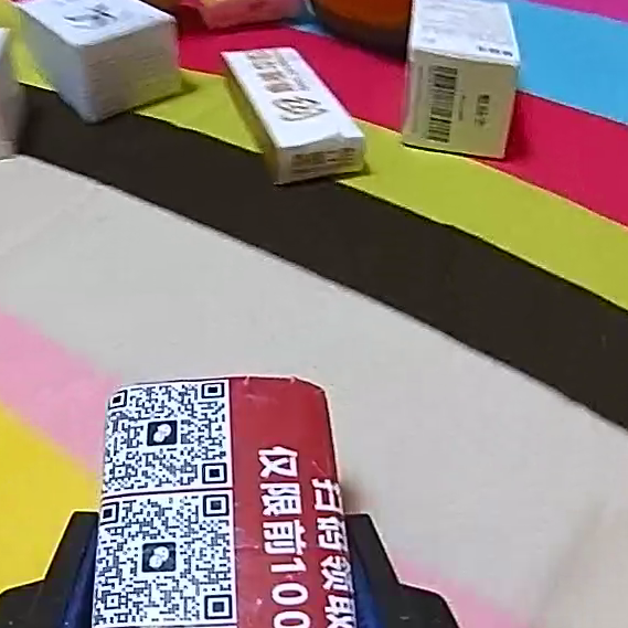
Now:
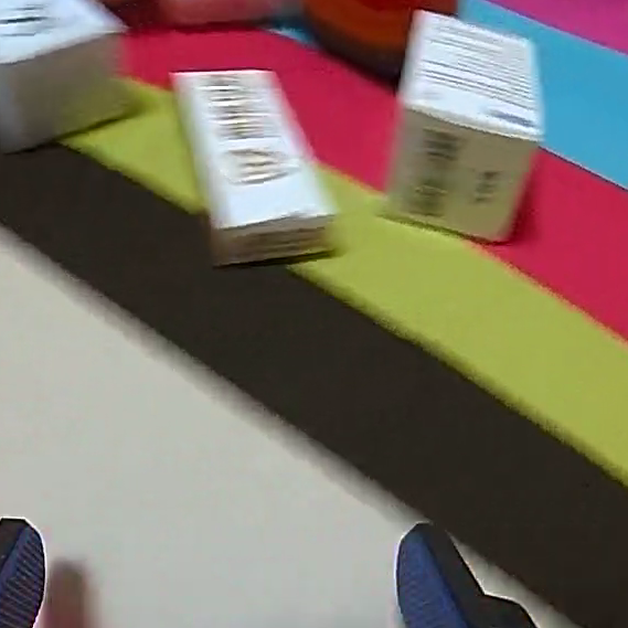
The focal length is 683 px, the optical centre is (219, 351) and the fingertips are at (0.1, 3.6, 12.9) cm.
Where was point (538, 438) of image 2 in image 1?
[555, 289]
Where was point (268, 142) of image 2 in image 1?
[306, 93]
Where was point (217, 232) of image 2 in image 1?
[276, 154]
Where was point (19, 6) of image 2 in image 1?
[85, 7]
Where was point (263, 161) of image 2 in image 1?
[304, 105]
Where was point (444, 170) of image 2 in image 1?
[448, 100]
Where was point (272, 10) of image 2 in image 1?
[291, 10]
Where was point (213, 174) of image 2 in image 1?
[265, 116]
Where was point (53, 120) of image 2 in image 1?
[123, 96]
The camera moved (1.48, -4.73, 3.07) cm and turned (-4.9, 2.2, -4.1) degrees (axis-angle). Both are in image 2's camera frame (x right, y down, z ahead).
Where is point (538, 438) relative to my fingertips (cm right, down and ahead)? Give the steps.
In image 1: (555, 289)
Lens distortion: significant, but it mostly cancels in the depth
With the camera's turn undone = (555, 289) rotated by (4.9, -2.2, 4.1) degrees = (532, 254)
Parallax in y = 254 - 438 = -184 px
Pixels from centre = 254 - 351 = -97 px
Depth = (focal length * move down - pixels from centre * move ahead) / parallax = (683 * (-4.73) - (-97) * 3.07) / (-184) = (-3230.59 - (-297.79)) / (-184) = -2932.8 / (-184) = 15.9 cm
Right of the camera ≈ 8.1 cm
Down from the camera ≈ 2.2 cm
Offset = (right, down, depth) - fingertips = (8.1, 2.2, 15.9) - (0.1, 3.6, 12.9) = (8.0, -1.4, 3.0) cm
Would the fingertips close on that exact spot? no
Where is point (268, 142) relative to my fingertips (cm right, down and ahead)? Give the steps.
In image 1: (306, 93)
Lens distortion: too large to triangulate
Depth by eye ≈ 18.7 cm
Right of the camera ≈ 1.4 cm
Down from the camera ≈ -5.9 cm
Offset = (right, down, depth) - fingertips = (1.4, -5.9, 18.7) - (0.1, 3.6, 12.9) = (1.3, -9.5, 5.8) cm
Would the fingertips close on that exact spot? no
